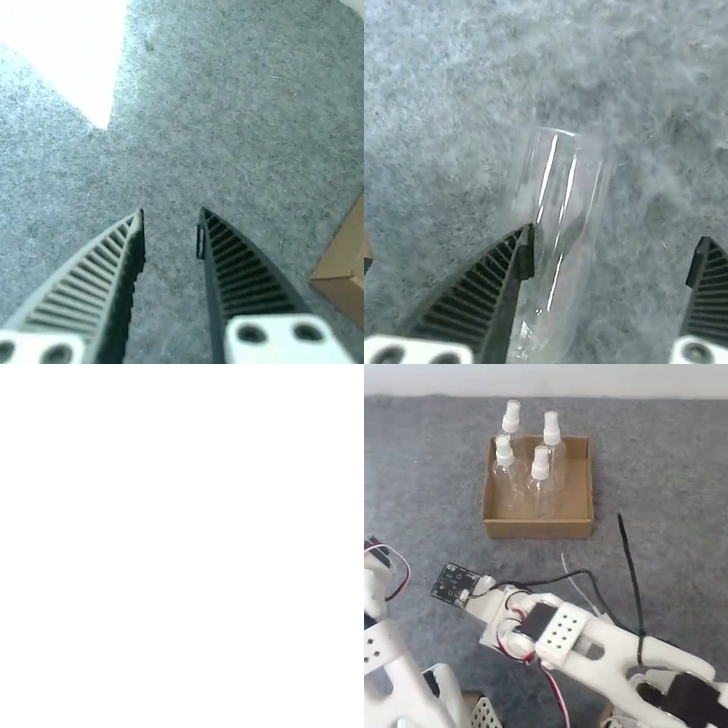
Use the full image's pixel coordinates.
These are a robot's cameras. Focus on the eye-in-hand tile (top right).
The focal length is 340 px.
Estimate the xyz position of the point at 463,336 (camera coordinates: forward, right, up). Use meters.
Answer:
(0.083, -0.019, -0.037)

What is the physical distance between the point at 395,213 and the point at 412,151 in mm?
31

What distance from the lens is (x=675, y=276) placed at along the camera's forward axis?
16.6cm

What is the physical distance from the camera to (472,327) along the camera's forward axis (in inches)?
3.38

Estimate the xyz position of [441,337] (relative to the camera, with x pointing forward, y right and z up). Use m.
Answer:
(0.082, -0.024, -0.036)

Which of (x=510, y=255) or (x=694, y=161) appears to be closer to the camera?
(x=510, y=255)

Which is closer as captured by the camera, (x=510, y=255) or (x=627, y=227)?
(x=510, y=255)

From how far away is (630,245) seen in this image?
0.166 m

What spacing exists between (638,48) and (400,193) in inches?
5.35

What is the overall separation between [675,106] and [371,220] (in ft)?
0.516

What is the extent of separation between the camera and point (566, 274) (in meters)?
0.166

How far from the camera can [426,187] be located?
0.549 feet

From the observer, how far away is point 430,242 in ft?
0.544

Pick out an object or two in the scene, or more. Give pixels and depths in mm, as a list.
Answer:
- grey felt bench [694, 91]: 168 mm

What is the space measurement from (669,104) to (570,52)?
0.182ft

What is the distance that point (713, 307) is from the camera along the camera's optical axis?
8.9cm

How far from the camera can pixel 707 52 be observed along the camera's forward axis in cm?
16.9
